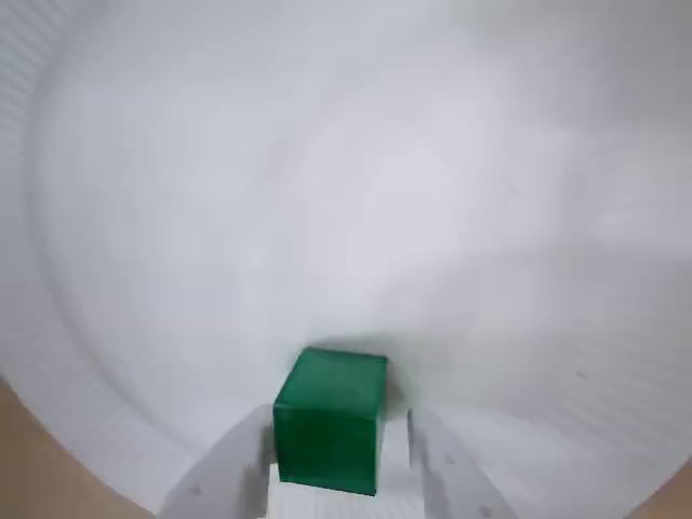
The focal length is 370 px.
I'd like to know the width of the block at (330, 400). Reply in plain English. The estimated width of the block at (330, 400) is 2.0 cm.
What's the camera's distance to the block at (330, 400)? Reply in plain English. Measured from the camera, the block at (330, 400) is 7.1 cm away.
